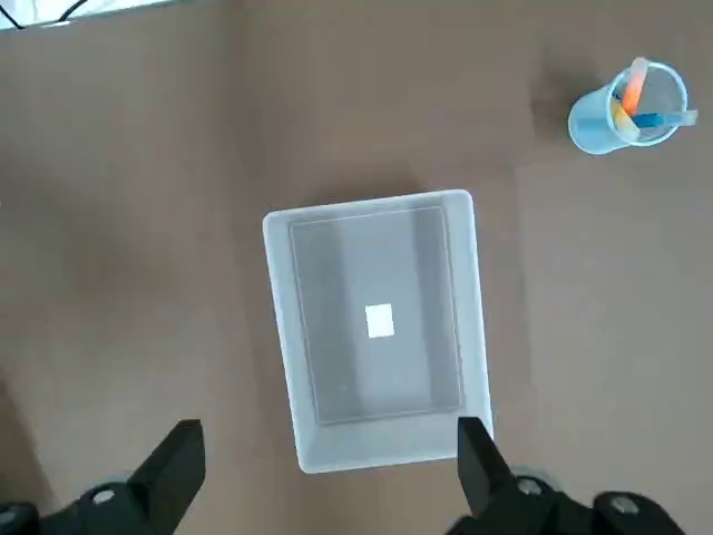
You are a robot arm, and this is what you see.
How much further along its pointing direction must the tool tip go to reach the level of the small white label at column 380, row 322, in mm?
The small white label at column 380, row 322 is 443 mm ahead.
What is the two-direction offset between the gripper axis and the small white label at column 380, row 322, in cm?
It's 3.8 cm right and 7.1 cm down in the gripper's frame.
